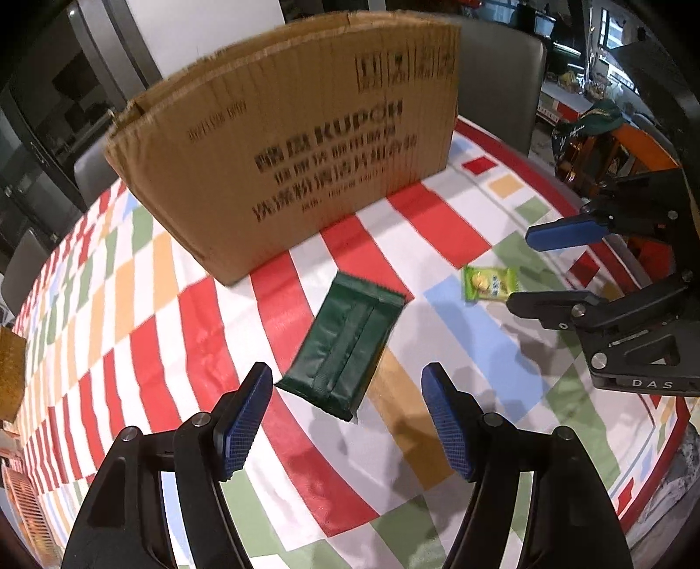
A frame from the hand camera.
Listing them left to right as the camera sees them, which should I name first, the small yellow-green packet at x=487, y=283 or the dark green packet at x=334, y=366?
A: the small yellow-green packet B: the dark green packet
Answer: B
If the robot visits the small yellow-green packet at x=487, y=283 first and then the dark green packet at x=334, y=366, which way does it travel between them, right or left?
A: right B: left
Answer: B
